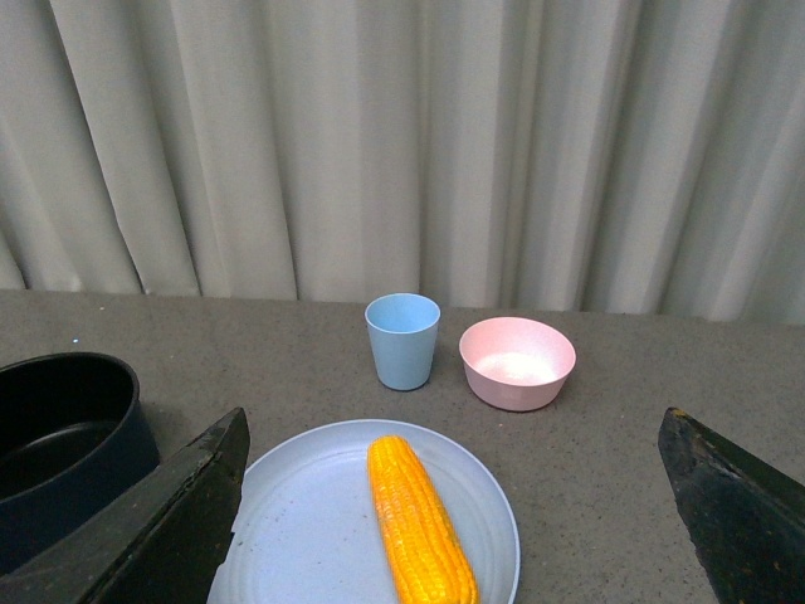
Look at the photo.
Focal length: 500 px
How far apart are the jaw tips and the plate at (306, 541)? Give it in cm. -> 33.2
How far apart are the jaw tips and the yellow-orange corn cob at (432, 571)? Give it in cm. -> 25.3
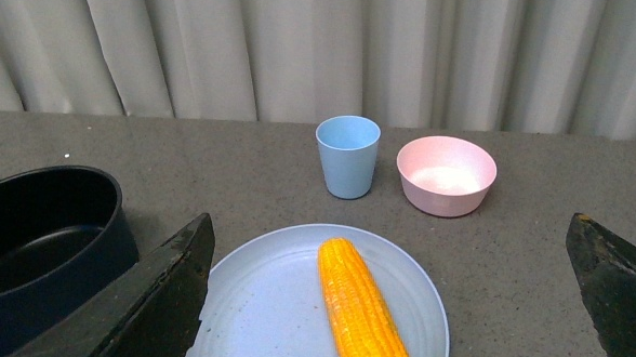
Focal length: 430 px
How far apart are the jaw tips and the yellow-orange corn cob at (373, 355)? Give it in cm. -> 25.3
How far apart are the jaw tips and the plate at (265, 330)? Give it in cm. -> 33.0
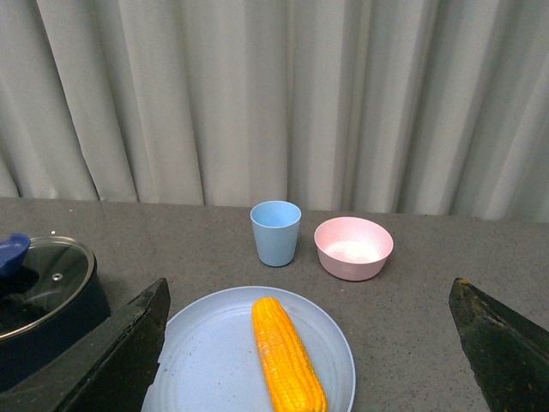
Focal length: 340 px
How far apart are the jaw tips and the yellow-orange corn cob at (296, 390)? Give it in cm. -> 25.5
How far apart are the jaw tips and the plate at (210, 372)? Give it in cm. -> 33.1
